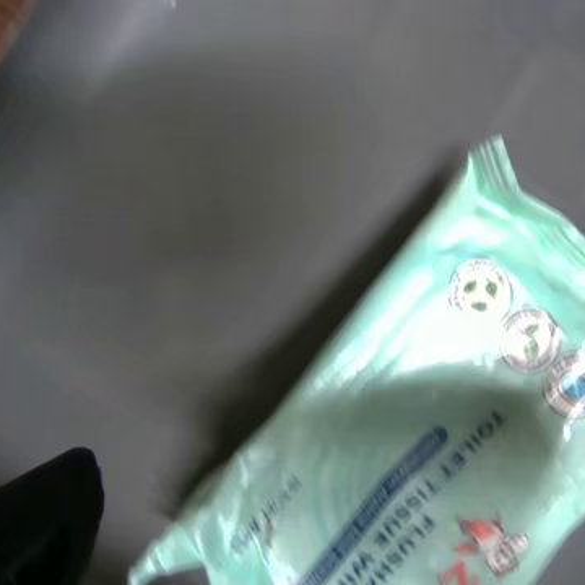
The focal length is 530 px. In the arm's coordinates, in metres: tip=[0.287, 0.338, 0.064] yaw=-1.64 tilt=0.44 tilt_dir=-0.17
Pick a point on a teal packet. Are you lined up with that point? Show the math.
Teal packet: pixel (496, 314)
Where the gripper would land: (345, 421)
Gap right in the picture ≈ 0.035 m
Gap up in the picture ≈ 0.028 m
Picture right, in the arm's axes = (cos(yaw), sin(yaw)) = (cos(-1.64), sin(-1.64)) = (-0.069, -0.998)
Picture up, in the arm's axes = (-sin(yaw), cos(yaw)) = (0.998, -0.069)
Move = gap right × picture right + gap up × picture up = 0.035 × (-0.069, -0.998) + 0.028 × (0.998, -0.069) = (0.026, -0.037) m
New position = tip + move = (0.287, 0.338) + (0.026, -0.037) = (0.313, 0.301) m
Length of the move = √(0.026² + (-0.037)²) = 0.045 m
Lined up (within 0.02 m)? 0.045 ≥ 0.02, so no
